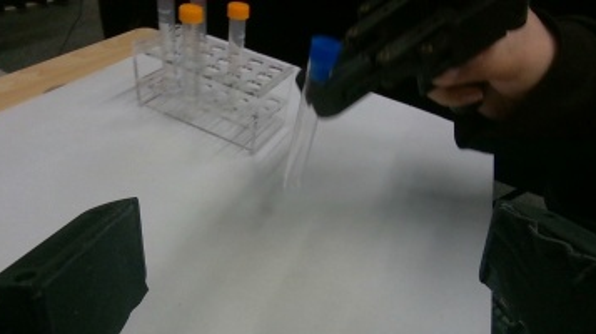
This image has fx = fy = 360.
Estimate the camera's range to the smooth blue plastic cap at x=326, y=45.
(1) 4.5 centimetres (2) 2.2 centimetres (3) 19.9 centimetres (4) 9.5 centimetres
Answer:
(3)
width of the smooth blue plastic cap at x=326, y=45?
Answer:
1.6 centimetres
